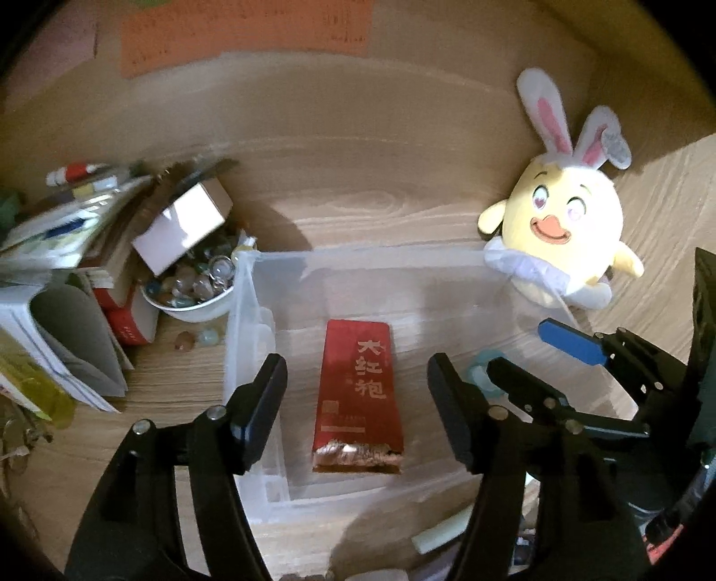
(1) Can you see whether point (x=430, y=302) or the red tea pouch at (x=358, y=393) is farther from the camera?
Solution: Point (x=430, y=302)
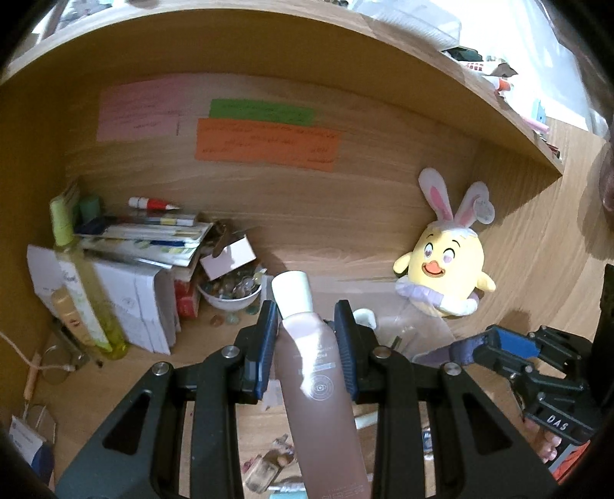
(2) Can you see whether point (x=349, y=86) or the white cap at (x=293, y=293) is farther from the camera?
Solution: Point (x=349, y=86)
